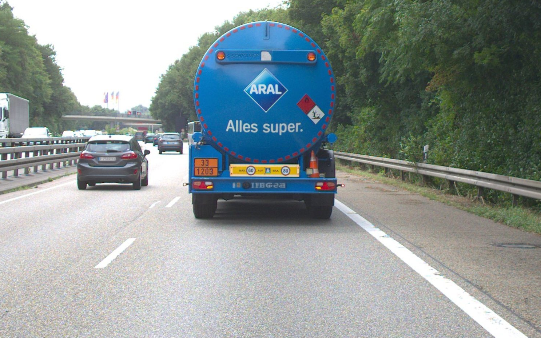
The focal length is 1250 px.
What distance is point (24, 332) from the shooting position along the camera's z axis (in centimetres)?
959

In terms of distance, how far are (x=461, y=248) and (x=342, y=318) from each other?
666 centimetres

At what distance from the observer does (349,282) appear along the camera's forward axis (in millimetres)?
12920

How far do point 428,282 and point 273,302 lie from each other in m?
2.21

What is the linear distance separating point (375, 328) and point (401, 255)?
6.04 m

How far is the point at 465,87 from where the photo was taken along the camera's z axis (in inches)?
1725

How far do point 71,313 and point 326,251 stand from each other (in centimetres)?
609

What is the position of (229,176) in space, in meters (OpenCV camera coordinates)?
(-0.65, 0.11, 19.83)

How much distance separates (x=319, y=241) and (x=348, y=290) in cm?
538

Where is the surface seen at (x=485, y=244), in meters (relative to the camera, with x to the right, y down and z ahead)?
(3.02, 1.05, 17.47)

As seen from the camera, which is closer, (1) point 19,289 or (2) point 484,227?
(1) point 19,289

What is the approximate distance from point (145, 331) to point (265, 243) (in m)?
7.79

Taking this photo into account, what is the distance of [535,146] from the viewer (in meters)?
33.0

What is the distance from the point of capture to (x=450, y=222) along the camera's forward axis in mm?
21870

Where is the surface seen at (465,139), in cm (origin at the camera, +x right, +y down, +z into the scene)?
(670, -99, 4269)

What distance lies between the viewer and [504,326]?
1005 centimetres

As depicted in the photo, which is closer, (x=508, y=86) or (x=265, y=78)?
(x=265, y=78)

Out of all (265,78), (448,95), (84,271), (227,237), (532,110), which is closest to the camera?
(84,271)

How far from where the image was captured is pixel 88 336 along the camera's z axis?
9400 millimetres

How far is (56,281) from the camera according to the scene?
42.0 feet

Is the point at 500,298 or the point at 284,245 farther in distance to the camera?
the point at 284,245

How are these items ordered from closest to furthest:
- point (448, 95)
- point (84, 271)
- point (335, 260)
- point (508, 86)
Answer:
point (84, 271), point (335, 260), point (508, 86), point (448, 95)

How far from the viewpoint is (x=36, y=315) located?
1047 centimetres
